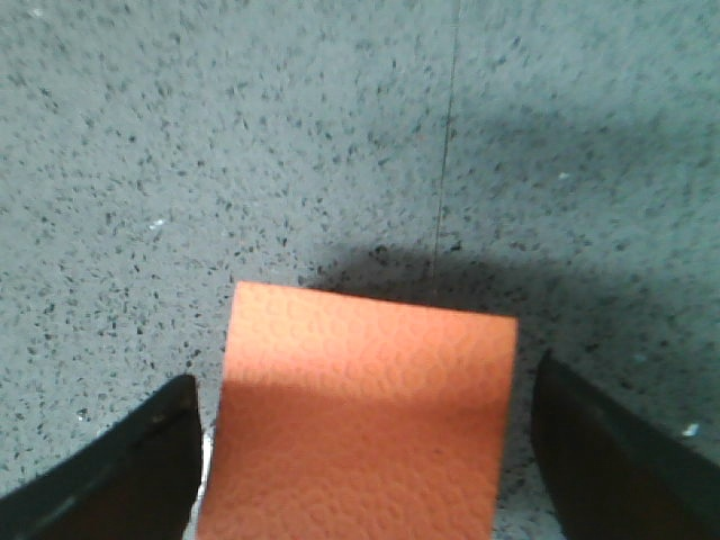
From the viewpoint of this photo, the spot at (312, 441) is 11.3 centimeters away.
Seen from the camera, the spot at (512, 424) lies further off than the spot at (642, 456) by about 9.2 centimeters.
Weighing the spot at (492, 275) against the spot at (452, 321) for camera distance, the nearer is the spot at (452, 321).
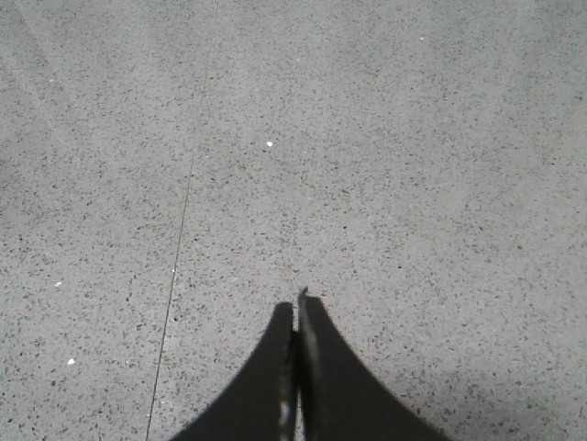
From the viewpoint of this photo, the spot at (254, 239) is 32.6 centimeters away.
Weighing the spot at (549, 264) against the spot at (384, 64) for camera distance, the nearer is the spot at (549, 264).
